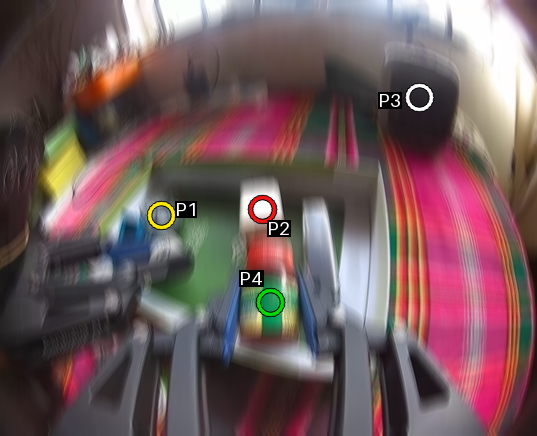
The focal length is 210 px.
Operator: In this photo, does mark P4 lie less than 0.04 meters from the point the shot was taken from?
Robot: No.
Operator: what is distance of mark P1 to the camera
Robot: 0.171 meters.
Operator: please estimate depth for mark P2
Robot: 0.151 meters.
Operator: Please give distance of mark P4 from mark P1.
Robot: 0.133 meters.
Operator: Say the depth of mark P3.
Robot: 0.166 meters.
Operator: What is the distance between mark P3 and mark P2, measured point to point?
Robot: 0.245 meters.
